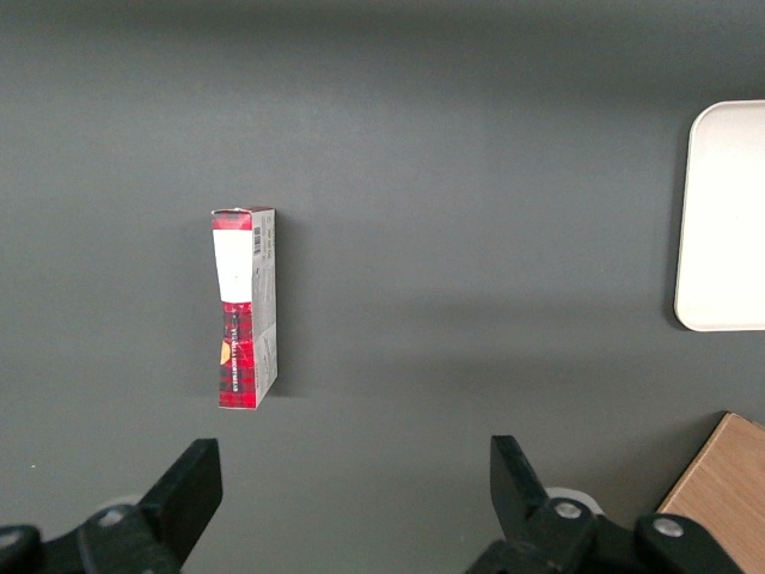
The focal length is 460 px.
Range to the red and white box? Roughly 437mm from the viewpoint.
